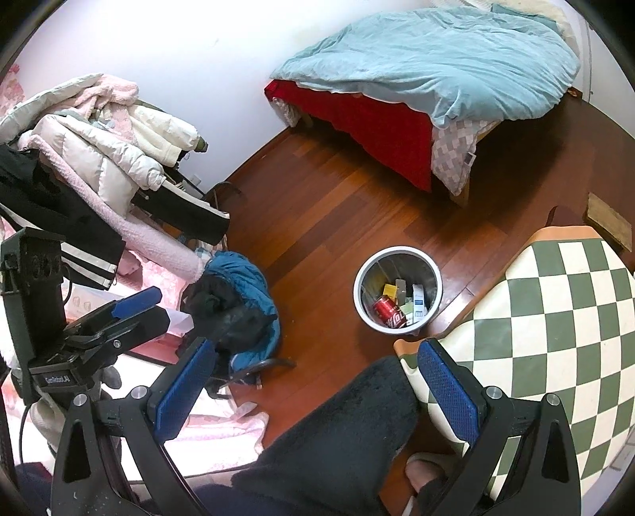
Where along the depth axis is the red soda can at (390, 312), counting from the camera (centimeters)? Depth: 71.0 cm.
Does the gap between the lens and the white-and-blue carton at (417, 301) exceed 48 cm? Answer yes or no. Yes.
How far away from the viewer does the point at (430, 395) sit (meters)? 0.349 m.
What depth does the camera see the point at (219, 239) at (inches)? I'd say 43.2 in.
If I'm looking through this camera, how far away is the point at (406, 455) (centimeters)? Close to 61.4 cm.
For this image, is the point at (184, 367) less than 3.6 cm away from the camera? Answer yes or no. No.
